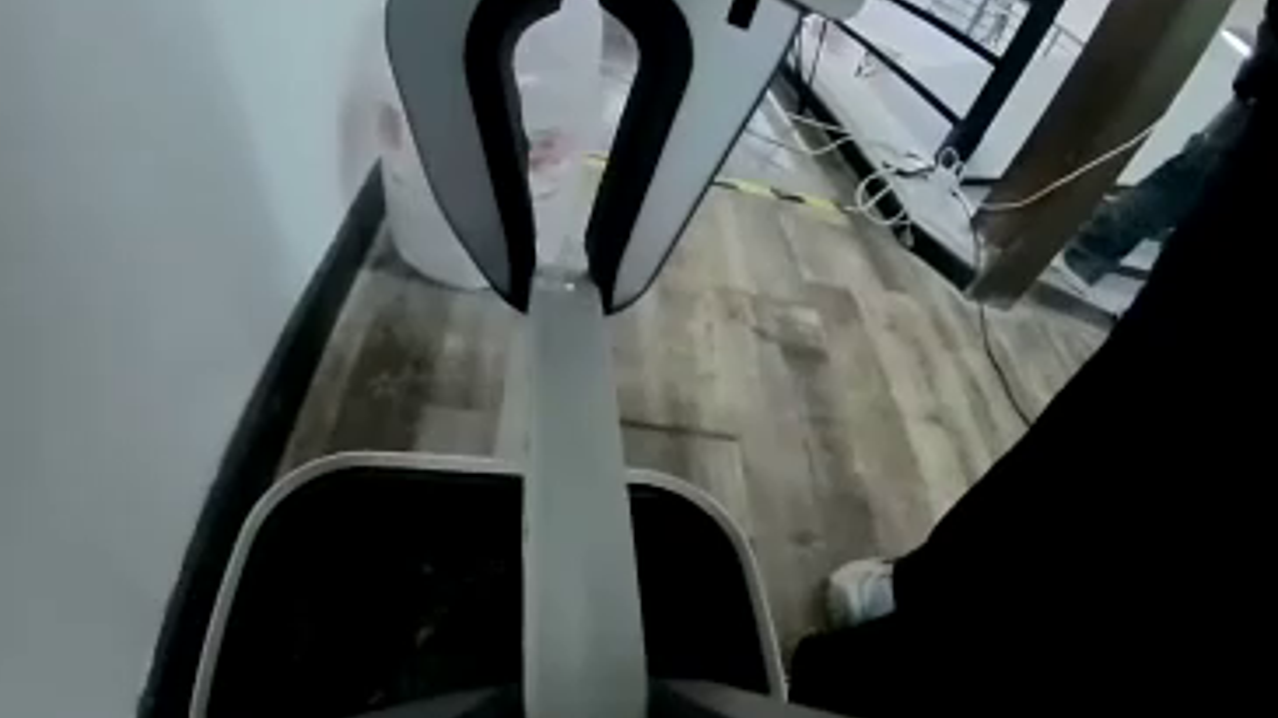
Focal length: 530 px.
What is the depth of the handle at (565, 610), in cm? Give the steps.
Real span ≈ 2.2 cm
Edge pixels: (524, 611), (640, 610)
Span in pixels = sqrt((640 - 524)^2 + (611 - 610)^2) = 116 px
Distance = focal length * real span / span in pixels = 530 * 2.2 / 116 = 10.1 cm
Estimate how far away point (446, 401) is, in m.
0.66
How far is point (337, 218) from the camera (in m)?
0.64
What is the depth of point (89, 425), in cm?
26.0
